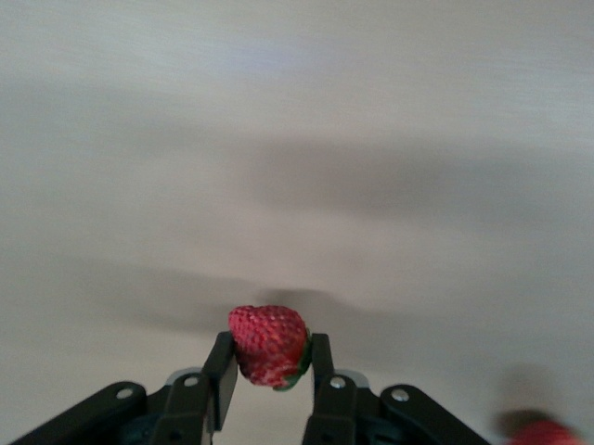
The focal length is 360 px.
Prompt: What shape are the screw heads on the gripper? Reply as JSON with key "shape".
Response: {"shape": "round"}

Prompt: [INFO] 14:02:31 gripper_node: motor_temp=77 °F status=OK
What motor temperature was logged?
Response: 77 °F

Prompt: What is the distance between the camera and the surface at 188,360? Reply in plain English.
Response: Depth: 0.191 metres.

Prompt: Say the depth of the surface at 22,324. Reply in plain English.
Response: I'd say 0.188 metres.

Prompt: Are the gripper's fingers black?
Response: Yes, they're black.

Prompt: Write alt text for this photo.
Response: A black robot gripper holds a red strawberry above a pale, smooth surface.

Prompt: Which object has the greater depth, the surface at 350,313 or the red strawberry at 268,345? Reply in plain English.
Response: The more distant is the surface at 350,313.

